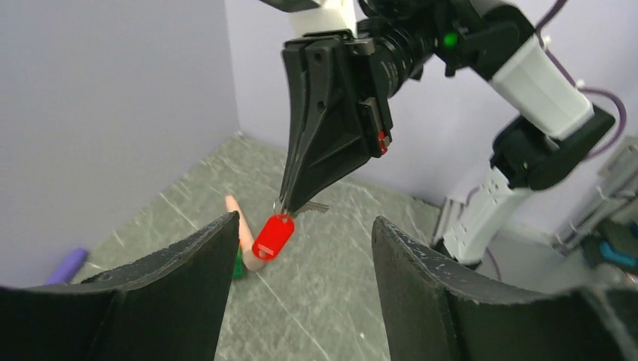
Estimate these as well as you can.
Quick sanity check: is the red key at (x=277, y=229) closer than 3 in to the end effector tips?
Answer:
no
